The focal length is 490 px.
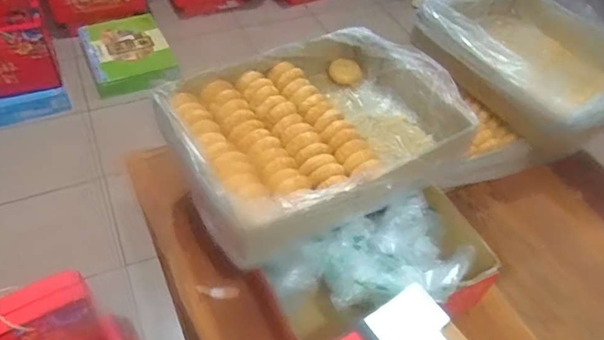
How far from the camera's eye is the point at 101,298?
5.093ft

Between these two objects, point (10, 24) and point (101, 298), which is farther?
point (10, 24)

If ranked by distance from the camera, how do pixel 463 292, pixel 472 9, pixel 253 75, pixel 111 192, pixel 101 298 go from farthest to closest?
pixel 111 192 > pixel 101 298 > pixel 472 9 > pixel 253 75 > pixel 463 292

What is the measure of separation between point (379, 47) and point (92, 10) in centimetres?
195.0

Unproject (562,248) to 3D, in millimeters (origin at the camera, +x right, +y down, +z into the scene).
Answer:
(494, 149, 925)

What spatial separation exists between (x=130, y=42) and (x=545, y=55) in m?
1.854

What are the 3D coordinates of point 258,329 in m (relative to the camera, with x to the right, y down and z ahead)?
(-0.069, 0.252, 0.779)

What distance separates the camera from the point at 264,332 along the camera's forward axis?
0.775m

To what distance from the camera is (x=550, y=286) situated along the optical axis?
87.2 centimetres

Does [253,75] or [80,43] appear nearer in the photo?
[253,75]

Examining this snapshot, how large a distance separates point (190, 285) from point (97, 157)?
131.8cm

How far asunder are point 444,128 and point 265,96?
32.6cm

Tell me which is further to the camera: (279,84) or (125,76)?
(125,76)

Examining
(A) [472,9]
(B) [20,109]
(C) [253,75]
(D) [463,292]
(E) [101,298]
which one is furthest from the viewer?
(B) [20,109]

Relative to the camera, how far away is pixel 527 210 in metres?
0.973

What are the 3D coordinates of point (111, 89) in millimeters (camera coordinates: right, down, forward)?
(-862, -365, 2250)

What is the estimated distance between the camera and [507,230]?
93.8cm

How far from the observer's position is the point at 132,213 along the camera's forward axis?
185.5 cm

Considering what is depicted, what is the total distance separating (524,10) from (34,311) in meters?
1.315

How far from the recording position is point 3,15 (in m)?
1.870

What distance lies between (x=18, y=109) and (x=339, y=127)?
1754 mm

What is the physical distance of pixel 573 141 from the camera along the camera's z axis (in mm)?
986

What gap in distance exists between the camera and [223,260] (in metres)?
0.826
